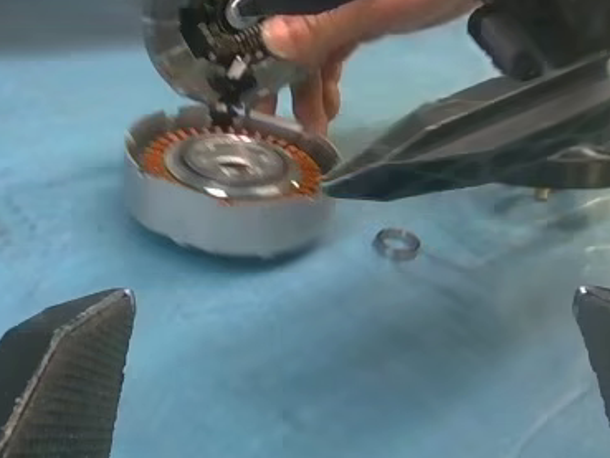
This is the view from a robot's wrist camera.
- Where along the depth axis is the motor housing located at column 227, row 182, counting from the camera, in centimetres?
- 25.3 centimetres.
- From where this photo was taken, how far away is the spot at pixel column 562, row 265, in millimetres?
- Approximately 295 millimetres.
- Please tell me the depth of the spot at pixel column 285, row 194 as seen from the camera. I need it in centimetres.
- About 25.3 centimetres from the camera.
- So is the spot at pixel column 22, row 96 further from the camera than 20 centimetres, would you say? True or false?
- true
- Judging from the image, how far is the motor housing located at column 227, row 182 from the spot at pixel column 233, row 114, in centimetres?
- I'd say 4.4 centimetres.
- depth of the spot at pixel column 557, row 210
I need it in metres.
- About 0.341 metres from the camera.
